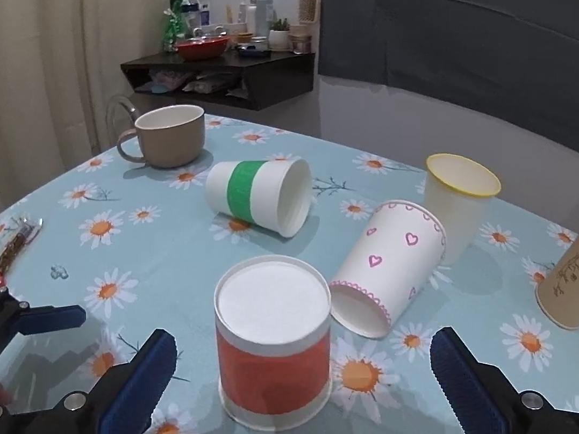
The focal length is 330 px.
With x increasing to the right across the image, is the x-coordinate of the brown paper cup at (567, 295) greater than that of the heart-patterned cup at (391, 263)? yes
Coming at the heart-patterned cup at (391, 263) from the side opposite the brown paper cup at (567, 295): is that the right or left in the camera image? left
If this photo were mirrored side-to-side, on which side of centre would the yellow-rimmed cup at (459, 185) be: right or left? left
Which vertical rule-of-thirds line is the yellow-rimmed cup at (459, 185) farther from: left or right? left
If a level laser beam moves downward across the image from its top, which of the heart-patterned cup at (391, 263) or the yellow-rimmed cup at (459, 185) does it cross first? the yellow-rimmed cup
